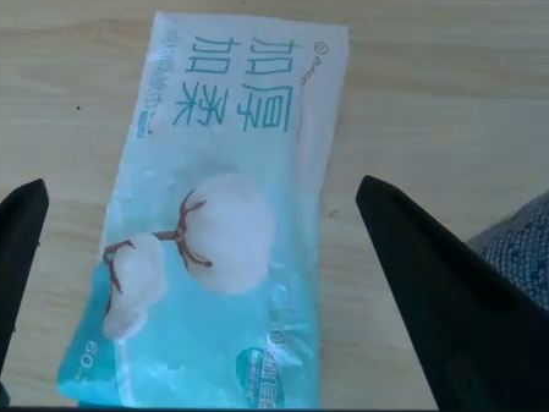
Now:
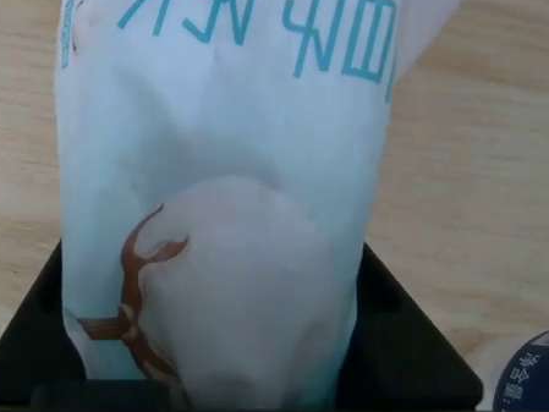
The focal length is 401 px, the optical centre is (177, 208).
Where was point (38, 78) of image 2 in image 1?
hidden
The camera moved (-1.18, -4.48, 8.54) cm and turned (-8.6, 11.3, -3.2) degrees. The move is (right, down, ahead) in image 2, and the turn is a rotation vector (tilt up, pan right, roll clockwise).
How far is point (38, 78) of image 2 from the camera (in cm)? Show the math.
Same point in image 1: hidden, so can't triangulate
Estimated depth: about 19.3 cm
